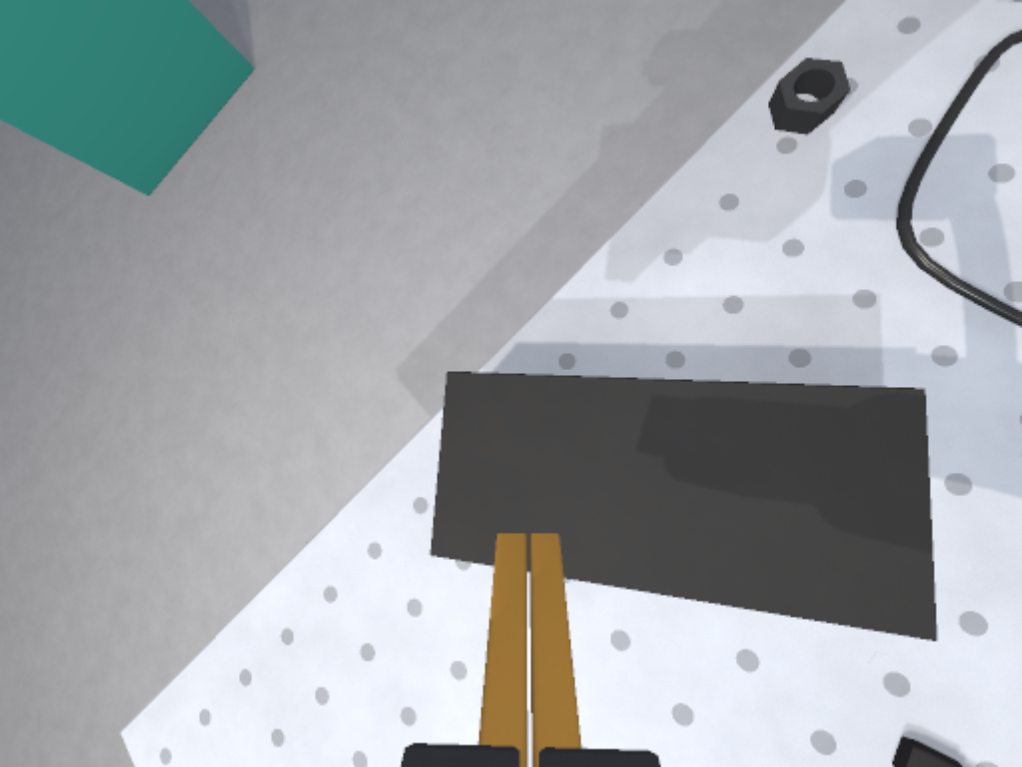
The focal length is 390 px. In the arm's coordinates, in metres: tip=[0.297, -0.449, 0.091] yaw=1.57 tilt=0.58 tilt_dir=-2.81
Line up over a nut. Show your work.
Nut: pixel (811, 84)
Going straight down, the gripper lands at: (564, 506)
Gap right in the picture ≈ 0.149 m
Gap up in the picture ≈ 0.241 m
Picture right, in the arm's axes = (cos(yaw), sin(yaw)) = (cos(1.57), sin(1.57)) = (0.001, 1.000)
Picture up, in the arm's axes = (-sin(yaw), cos(yaw)) = (-1.000, 0.001)
Move = gap right * picture right + gap up * picture up = 0.149 * (0.001, 1.000) + 0.241 * (-1.000, 0.001) = (-0.241, 0.149) m
Goal = tip + move = (0.297, -0.449) + (-0.241, 0.149) = (0.056, -0.300) m
Distance to move = sqrt((-0.241)^2 + 0.149^2) = 0.283 m
Lined up already (within 0.02 m)? 0.283 >= 0.02, so no
